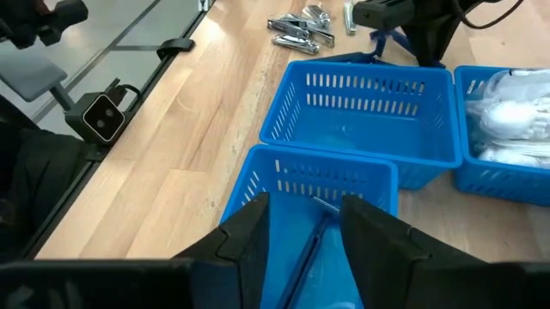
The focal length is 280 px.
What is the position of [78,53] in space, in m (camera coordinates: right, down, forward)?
(-1.647, -0.839, 2.277)

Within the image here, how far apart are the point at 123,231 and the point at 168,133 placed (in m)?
0.120

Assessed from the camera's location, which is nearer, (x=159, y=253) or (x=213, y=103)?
(x=159, y=253)

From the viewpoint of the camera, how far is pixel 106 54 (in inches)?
86.70

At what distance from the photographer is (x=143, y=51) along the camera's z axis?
215.4cm

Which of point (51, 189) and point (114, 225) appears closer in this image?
point (114, 225)

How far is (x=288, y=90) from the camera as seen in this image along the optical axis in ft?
0.914

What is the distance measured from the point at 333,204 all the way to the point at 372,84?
5.13 inches

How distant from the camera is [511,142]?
201 mm

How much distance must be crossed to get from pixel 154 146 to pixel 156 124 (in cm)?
3.7

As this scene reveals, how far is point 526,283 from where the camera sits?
0.112ft

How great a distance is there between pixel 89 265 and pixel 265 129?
204 millimetres

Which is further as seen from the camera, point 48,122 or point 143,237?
point 48,122

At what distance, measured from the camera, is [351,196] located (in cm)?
9.9

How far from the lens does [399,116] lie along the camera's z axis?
29.2 centimetres

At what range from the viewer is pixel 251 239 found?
6.8 cm

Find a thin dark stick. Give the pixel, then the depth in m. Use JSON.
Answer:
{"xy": [301, 258], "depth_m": 0.214}

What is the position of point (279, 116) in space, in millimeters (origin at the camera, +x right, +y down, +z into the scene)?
(3, -36, 260)
